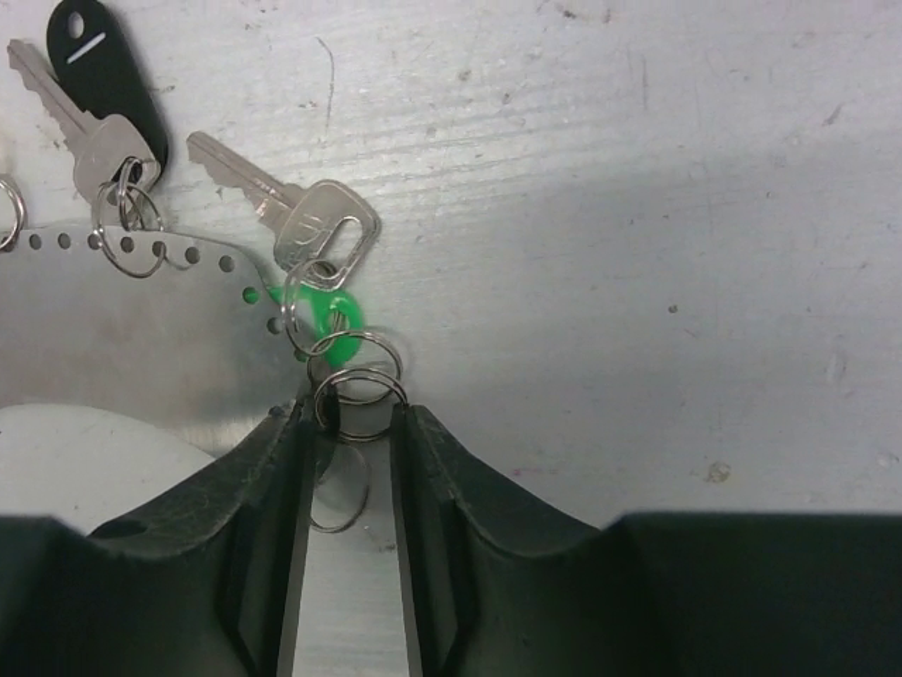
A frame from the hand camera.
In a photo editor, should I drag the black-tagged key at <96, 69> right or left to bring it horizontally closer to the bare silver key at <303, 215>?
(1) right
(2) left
(1)

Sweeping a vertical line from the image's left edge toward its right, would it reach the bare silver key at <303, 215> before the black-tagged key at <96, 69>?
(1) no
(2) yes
(1)

